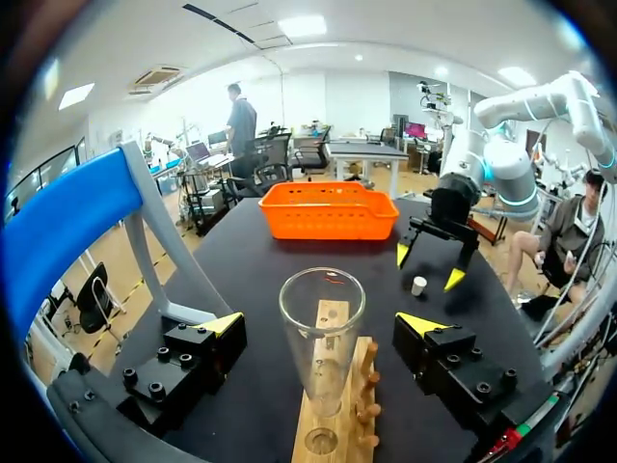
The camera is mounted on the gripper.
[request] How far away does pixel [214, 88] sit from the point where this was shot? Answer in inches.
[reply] That's 149.2 in.
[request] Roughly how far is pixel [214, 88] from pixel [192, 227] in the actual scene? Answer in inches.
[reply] 172.7 in
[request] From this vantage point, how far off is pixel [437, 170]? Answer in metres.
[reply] About 3.732 m.
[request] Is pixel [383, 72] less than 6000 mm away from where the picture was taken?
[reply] Yes
